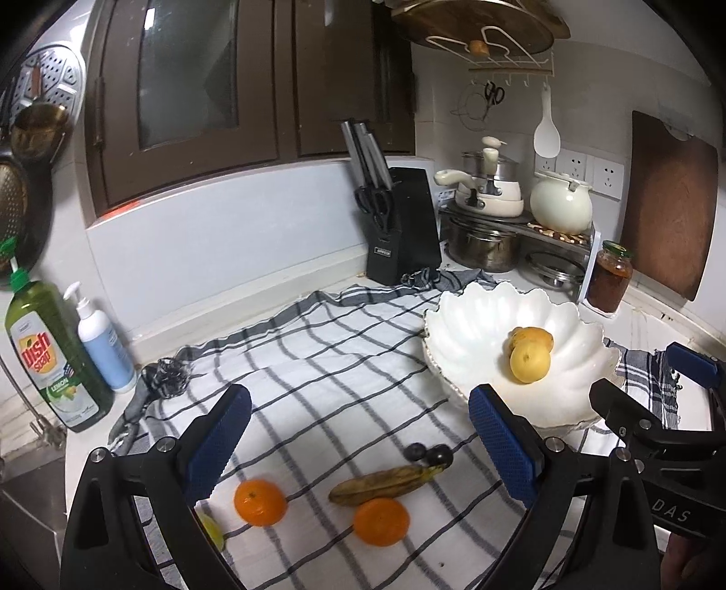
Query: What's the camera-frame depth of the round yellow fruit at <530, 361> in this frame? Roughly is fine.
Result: Around 293 mm.
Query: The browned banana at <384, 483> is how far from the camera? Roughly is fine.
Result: Around 208 mm.
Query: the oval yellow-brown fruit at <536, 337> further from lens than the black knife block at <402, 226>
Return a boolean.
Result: False
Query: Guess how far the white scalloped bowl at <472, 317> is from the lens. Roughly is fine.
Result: Around 405 mm.
